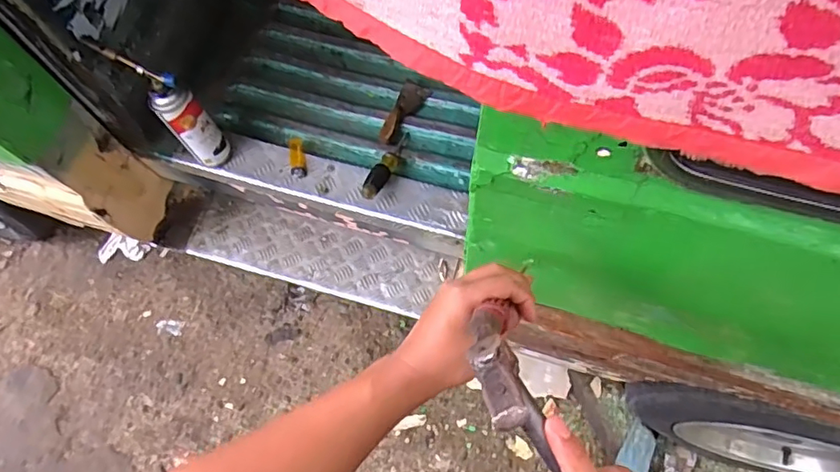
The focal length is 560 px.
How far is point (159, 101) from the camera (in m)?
0.894
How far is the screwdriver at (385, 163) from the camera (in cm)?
101.1
